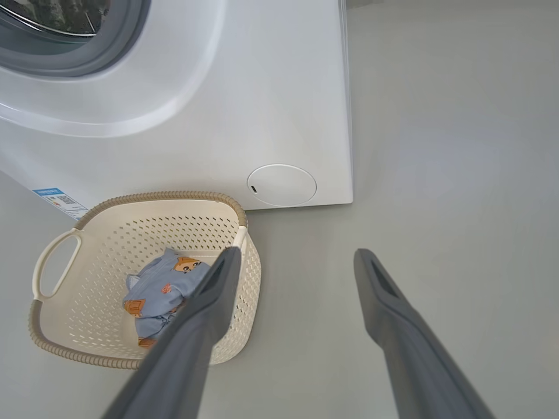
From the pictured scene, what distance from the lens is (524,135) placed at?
1.497 ft

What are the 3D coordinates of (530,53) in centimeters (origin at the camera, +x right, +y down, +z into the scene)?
(51.1, -31.8, 54.1)

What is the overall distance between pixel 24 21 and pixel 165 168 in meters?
0.25

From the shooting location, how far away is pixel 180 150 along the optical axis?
390 mm

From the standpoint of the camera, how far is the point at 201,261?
18.27 inches

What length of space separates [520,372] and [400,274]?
166 millimetres

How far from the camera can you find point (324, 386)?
355 millimetres

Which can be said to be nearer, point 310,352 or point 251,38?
point 251,38

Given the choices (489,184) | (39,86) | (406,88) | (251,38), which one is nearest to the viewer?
(251,38)

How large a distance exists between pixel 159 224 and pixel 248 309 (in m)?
0.21

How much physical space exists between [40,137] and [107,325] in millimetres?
296

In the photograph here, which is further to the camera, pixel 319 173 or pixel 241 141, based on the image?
pixel 319 173

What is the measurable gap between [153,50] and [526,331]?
0.52m

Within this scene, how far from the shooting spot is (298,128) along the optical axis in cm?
33.9

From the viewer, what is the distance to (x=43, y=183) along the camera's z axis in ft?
1.61

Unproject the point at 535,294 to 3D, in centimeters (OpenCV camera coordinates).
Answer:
(32.0, 10.7, 33.9)

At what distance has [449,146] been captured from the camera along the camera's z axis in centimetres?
48.6

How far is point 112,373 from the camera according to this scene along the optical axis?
17.22 inches

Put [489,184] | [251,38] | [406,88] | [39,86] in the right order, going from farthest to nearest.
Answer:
[406,88] → [489,184] → [39,86] → [251,38]

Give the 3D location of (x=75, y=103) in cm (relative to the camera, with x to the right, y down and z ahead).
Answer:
(-25.8, -13.4, 36.1)

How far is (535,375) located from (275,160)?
0.40 metres

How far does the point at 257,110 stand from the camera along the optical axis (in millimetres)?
321

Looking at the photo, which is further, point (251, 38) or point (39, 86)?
point (39, 86)
